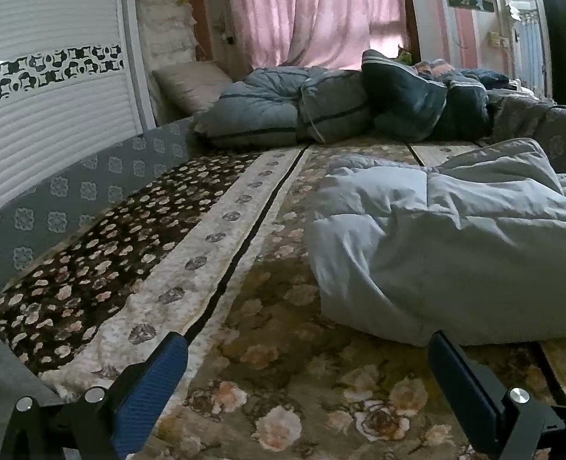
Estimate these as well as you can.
Please tell me whether the flowered blanket near (287, 405) or the spot at pixel (241, 186) is farther from the camera.
A: the flowered blanket near (287, 405)
B: the spot at pixel (241, 186)
Answer: B
For this image, determine the depth of the bed near (259, 401).
A: 114.9 centimetres
B: 25.3 centimetres
C: 11.9 centimetres
D: 53.9 centimetres
Answer: B
Need depth of the spot at pixel (105, 107) from the camera.
A: 223.4 centimetres
B: 410.8 centimetres
C: 121.5 centimetres
Answer: C
Compare the depth of the spot at pixel (387, 244) and the spot at pixel (414, 131); which is closer to the camera?
A: the spot at pixel (414, 131)
B: the spot at pixel (387, 244)
Answer: B
please estimate depth for the spot at pixel (412, 271)
A: 2.5 centimetres
B: 25.8 centimetres
C: 11.9 centimetres
D: 5.5 centimetres
Answer: B
